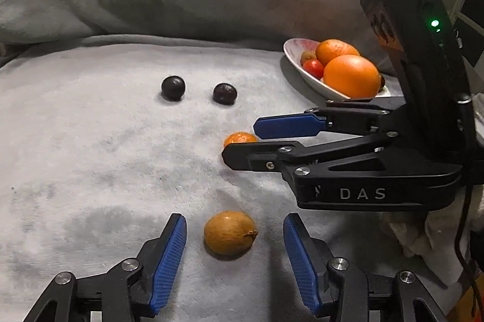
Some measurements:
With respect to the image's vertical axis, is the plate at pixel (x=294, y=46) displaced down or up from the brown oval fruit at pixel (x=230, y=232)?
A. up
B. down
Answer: A.
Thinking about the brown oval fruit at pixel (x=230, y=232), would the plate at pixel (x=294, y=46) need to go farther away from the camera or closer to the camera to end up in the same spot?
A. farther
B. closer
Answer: B.
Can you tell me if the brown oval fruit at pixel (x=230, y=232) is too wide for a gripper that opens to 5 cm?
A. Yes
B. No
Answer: B.
